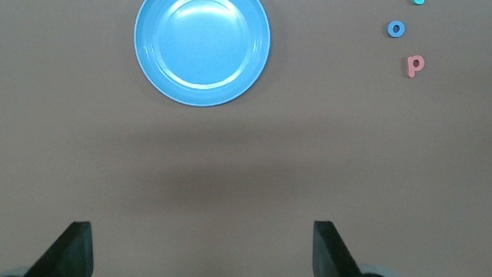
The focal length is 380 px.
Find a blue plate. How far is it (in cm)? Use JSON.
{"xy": [201, 38], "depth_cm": 56.1}
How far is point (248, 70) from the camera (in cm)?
55.9
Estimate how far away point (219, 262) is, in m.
0.612
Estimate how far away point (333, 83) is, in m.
0.576
